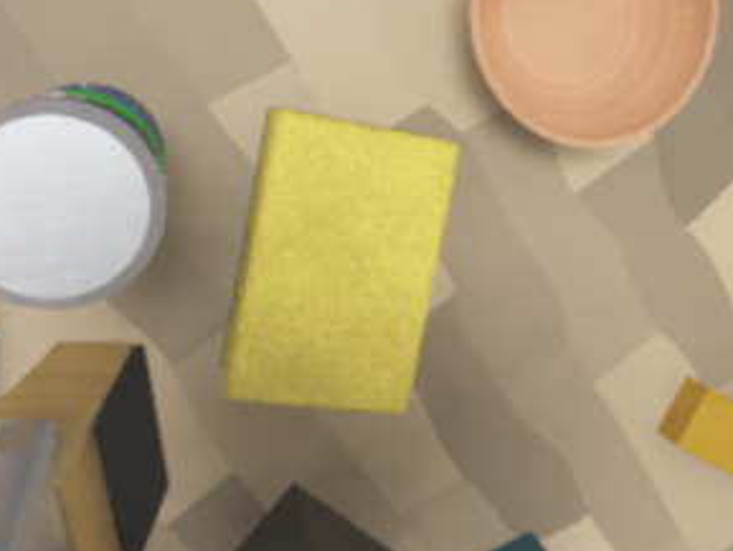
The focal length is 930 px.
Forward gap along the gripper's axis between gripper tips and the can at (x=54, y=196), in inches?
Close to 4 in.
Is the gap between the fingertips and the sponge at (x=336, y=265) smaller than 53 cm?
yes
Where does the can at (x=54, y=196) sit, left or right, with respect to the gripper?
The answer is left.
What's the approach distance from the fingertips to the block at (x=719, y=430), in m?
0.24 m or so.
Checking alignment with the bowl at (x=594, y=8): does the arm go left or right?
From what I can see, right.
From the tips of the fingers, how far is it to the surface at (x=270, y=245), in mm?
Close to 235 mm.
